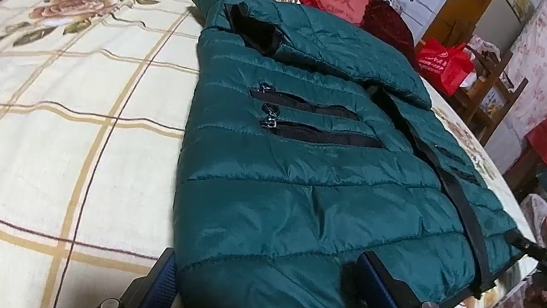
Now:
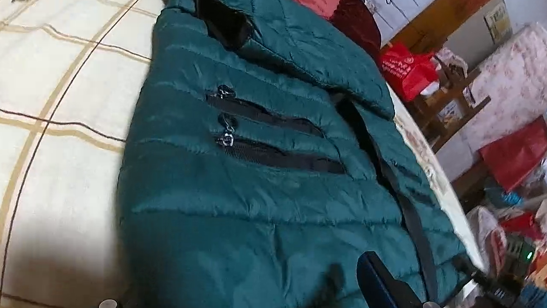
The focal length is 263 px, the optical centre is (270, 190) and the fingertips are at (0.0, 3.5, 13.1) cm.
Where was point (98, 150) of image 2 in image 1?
[162, 137]
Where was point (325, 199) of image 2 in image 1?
[361, 165]
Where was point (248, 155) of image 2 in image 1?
[290, 134]
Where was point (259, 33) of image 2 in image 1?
[288, 38]
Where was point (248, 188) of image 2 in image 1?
[288, 159]
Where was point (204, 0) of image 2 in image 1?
[236, 17]
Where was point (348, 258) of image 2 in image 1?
[386, 211]
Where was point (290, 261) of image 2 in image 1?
[327, 212]
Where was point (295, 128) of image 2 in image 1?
[332, 114]
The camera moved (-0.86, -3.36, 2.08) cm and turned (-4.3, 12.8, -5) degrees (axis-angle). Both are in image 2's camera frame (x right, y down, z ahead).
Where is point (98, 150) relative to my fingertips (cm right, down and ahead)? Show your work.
In image 1: (162, 137)
Lens distortion: large, but it has little effect on this depth
With the camera's turn undone = (162, 137) rotated by (4.3, -12.8, 5) degrees = (89, 94)
Disparity in y = 94 - 150 = -56 px
Pixels from centre = 94 - 190 = -96 px
Depth = (focal length · move down - pixels from centre · move ahead) / disparity = (263 · (-3.36) - (-96) · 2.08) / (-56) = (-883.68 - (-199.68)) / (-56) = -684 / (-56) = 12.2 cm
Right of the camera ≈ -9.5 cm
Down from the camera ≈ -2.2 cm
From the fingertips = (right, down, depth) - fingertips = (-9.5, -2.2, 12.2) - (0.0, 3.5, 13.1) = (-9.5, -5.7, -0.9) cm
Between the fingers? no
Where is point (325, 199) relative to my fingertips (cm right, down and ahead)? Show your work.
In image 1: (361, 165)
Lens distortion: small
With the camera's turn undone = (361, 165) rotated by (4.3, -12.8, 5) degrees = (302, 152)
Disparity in y = 152 - 199 = -47 px
Pixels from centre = 152 - 190 = -38 px
Depth = (focal length · move down - pixels from centre · move ahead) / disparity = (263 · (-3.36) - (-38) · 2.08) / (-47) = (-883.68 - (-79.04)) / (-47) = -804.64 / (-47) = 17.1 cm
Right of the camera = (x - centre x) · depth / focal length = (325 - 270) · 17.1 / 263 = 3.6 cm
Down from the camera = (y - centre y) · depth / focal length = (199 - 190) · 17.1 / 263 = 0.6 cm
From the fingertips = (right, down, depth) - fingertips = (3.6, 0.6, 17.1) - (0.0, 3.5, 13.1) = (3.6, -2.9, 4.0) cm
Between the fingers? no
